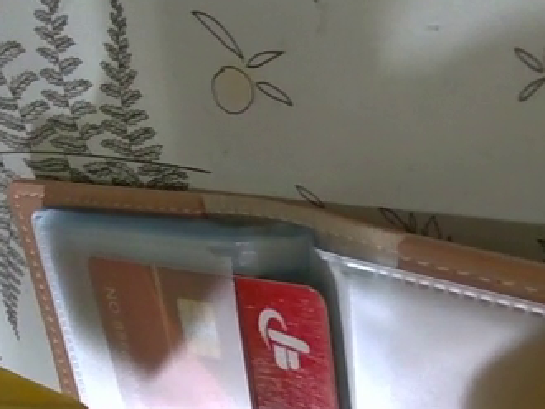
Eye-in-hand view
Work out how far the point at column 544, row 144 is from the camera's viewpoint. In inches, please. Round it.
It's about 3 in away.
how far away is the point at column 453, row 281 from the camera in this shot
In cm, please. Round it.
That's 9 cm.
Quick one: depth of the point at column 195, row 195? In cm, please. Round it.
Somewhere near 12 cm.
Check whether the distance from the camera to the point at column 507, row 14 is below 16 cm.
yes
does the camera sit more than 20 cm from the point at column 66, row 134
no
